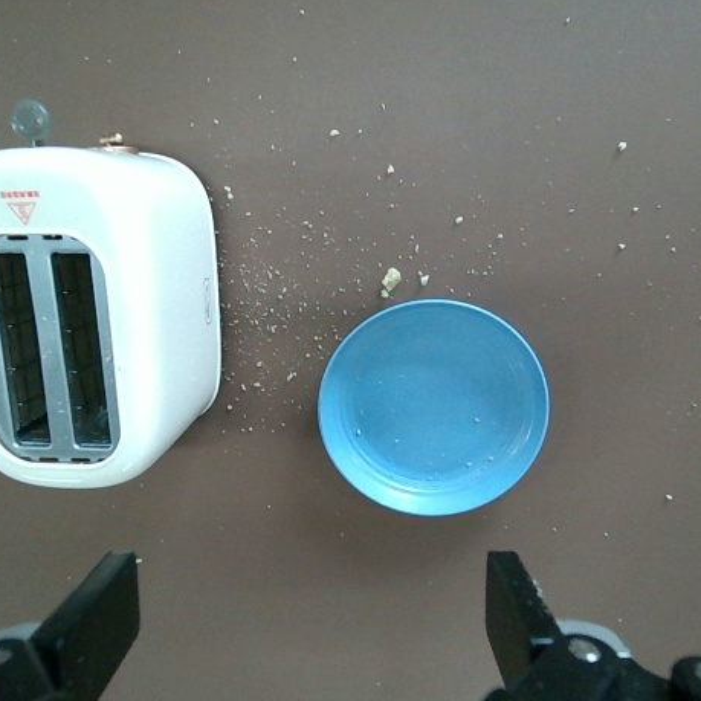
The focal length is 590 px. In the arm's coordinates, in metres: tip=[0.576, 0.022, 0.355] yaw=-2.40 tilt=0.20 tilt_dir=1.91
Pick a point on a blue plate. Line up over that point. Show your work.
Blue plate: pixel (432, 391)
Where the gripper would land: (372, 300)
Offset right in the image ≈ 0.053 m
Offset up in the image ≈ -0.081 m
Image right, in the arm's axes = (cos(yaw), sin(yaw)) = (cos(-2.40), sin(-2.40)) = (-0.737, -0.675)
Image up, in the arm's axes = (-sin(yaw), cos(yaw)) = (0.675, -0.737)
Move = offset right * image right + offset up * image up = 0.053 * (-0.737, -0.675) + (-0.081) * (0.675, -0.737) = (-0.094, 0.024) m
Goal = tip + move = (0.576, 0.022) + (-0.094, 0.024) = (0.482, 0.046) m
Length of the move = sqrt((-0.094)^2 + 0.024^2) = 0.097 m
Lined up already (within 0.02 m)? 0.097 >= 0.02, so no
